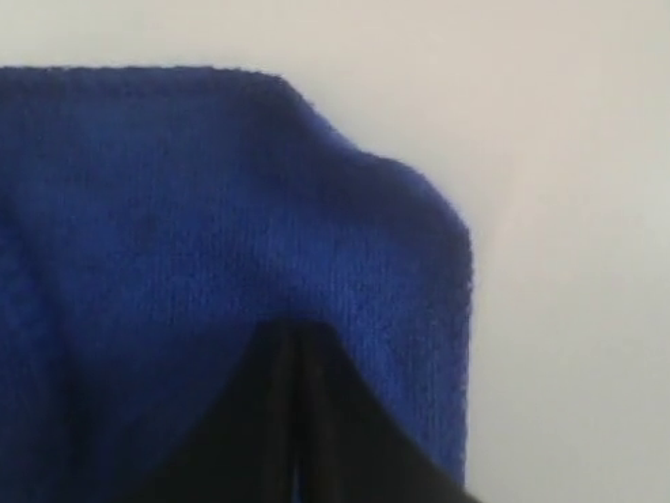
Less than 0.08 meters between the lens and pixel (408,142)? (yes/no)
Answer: no
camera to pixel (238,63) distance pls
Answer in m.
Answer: 0.126 meters
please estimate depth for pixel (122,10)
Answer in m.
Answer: 0.123 meters
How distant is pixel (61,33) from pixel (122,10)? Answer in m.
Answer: 0.012 meters
